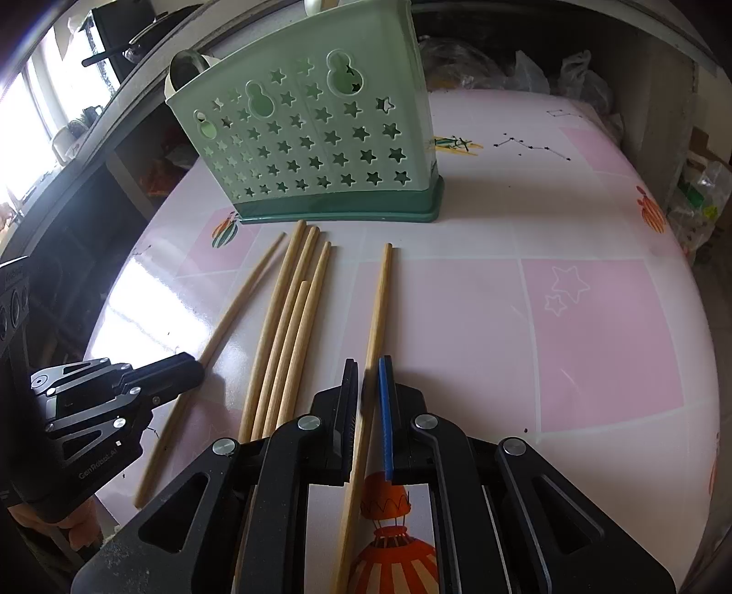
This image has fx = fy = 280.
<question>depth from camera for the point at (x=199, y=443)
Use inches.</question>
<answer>5.0</answer>
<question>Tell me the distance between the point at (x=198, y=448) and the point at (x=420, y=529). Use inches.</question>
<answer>5.0</answer>
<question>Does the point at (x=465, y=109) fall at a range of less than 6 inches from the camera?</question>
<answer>no</answer>
